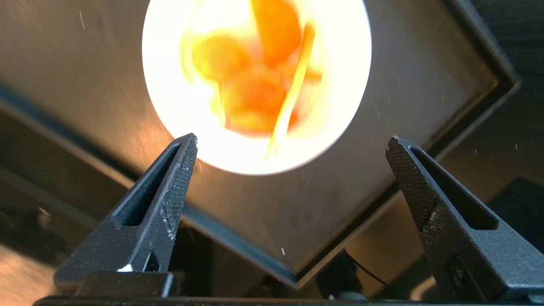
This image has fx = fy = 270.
<question>Find out if the point at column 301, row 94 is farther than 5.6 in from the camera
(Y/N)</question>
<answer>Y</answer>
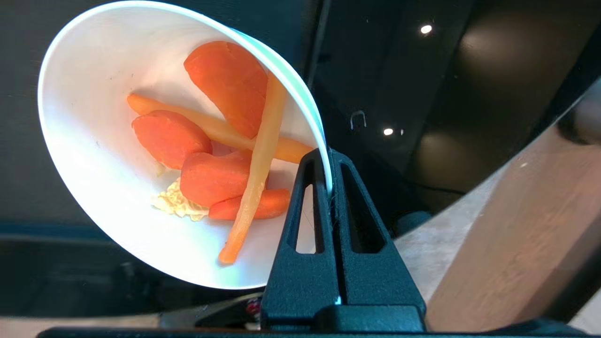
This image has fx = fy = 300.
<question>Find out if the point at column 536, row 309 is farther than 30 in from the camera
(Y/N)</question>
<answer>Y</answer>
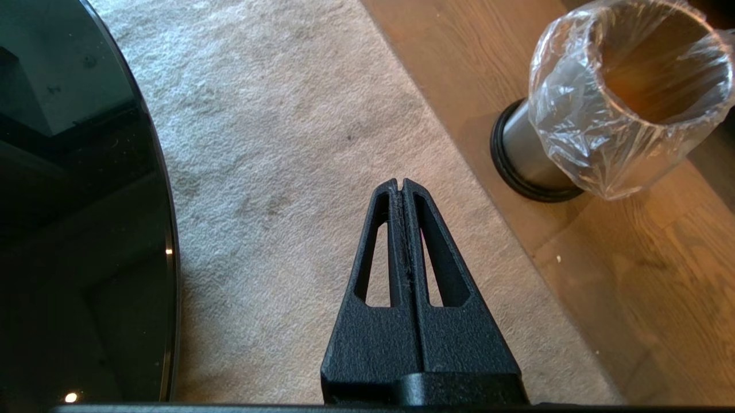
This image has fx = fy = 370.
<question>Find out if the point at column 306, row 324 is farther than 40 in from the camera
(Y/N)</question>
<answer>N</answer>
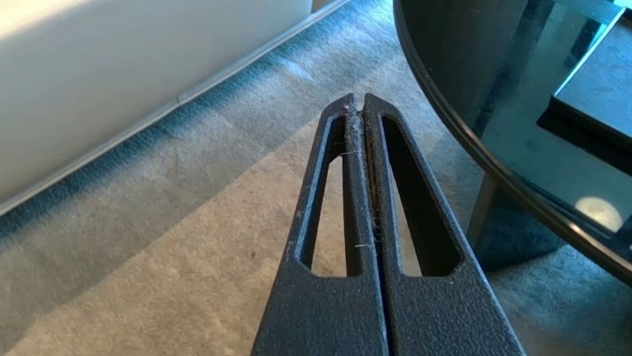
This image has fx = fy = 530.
<question>Find out if the point at column 219, row 42 is farther than 90 in from the camera
(Y/N)</question>
<answer>N</answer>
